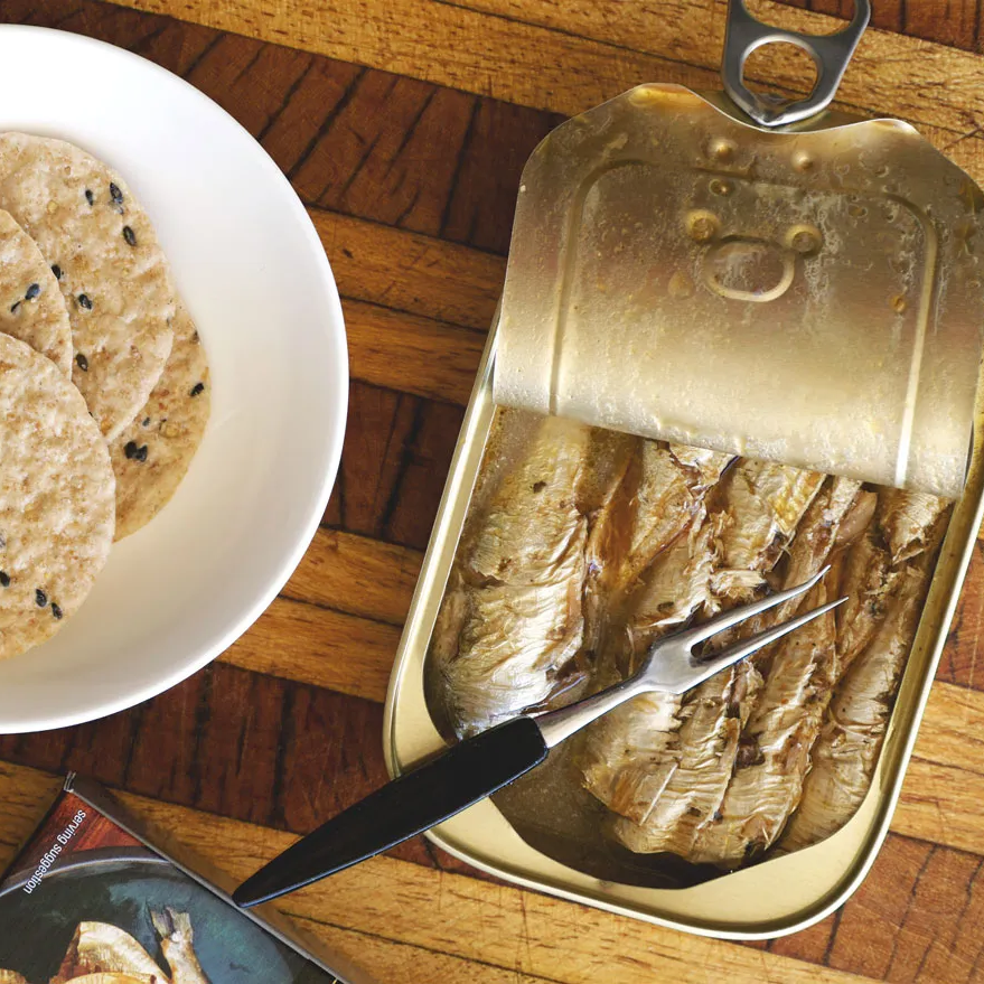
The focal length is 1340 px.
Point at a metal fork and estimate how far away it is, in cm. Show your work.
Location: (506, 756)
Endpoints: (233, 896), (824, 573)
Size in the image = sqrt((824 - 233)^2 + (896 - 573)^2) = 674 px
True size: about 10.4 cm
Distance from the camera = focal length * true size / size in the image = 1340 * 10.4 / 674 = 20.7 cm
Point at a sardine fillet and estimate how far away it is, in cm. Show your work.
Location: (728, 690)
Endpoints: (664, 849), (779, 467)
Size in the image = sqrt((779 - 664)^2 + (849 - 467)^2) = 399 px
True size: about 6.4 cm
Distance from the camera = focal length * true size / size in the image = 1340 * 6.4 / 399 = 21.5 cm
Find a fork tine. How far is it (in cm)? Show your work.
Location: (761, 638)
Endpoints: (697, 666), (845, 598)
Size in the image = sqrt((845 - 697)^2 + (666 - 598)^2) = 163 px
True size: about 2.6 cm
Distance from the camera = focal length * true size / size in the image = 1340 * 2.6 / 163 = 21.4 cm
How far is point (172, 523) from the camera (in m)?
0.220
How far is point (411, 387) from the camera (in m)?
0.226
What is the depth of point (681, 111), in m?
0.206
